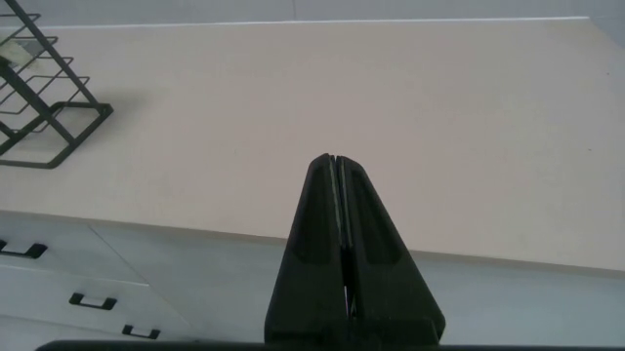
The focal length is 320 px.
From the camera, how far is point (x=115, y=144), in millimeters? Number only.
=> 495
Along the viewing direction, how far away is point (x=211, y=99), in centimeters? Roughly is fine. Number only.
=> 56
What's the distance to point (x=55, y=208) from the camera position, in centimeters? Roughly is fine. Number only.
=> 42
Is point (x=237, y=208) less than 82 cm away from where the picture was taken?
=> yes
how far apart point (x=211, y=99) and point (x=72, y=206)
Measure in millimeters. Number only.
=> 264
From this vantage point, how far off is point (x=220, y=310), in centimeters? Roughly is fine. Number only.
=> 65
